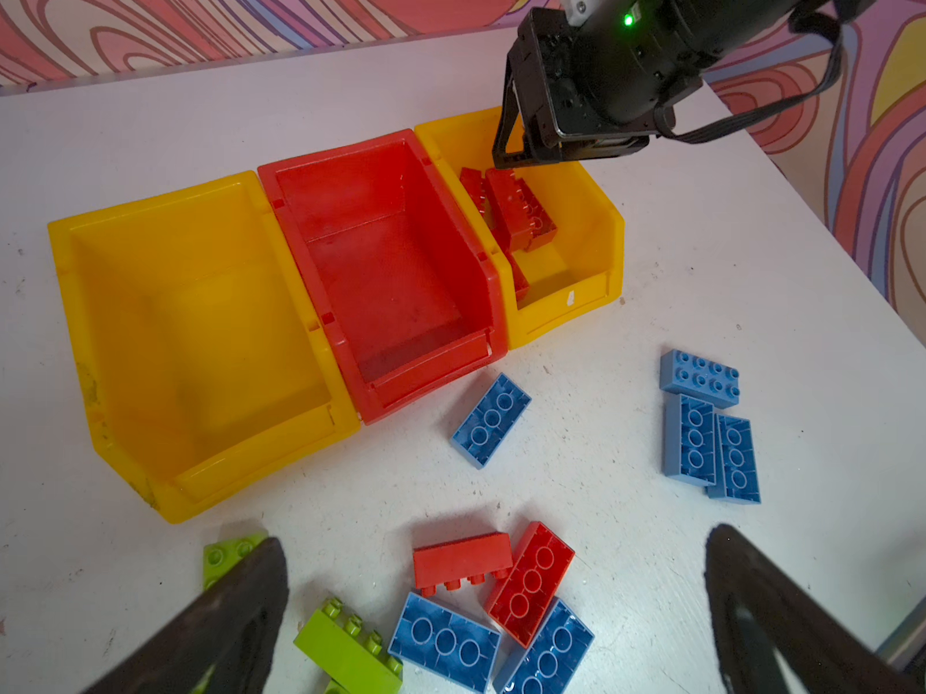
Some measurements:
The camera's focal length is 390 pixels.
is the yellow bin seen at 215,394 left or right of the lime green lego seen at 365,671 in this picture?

Left

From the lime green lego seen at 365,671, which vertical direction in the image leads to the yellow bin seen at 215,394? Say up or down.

Up

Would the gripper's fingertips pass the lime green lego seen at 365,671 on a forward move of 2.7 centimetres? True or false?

False

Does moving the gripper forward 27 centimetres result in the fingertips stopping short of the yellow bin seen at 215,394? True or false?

False

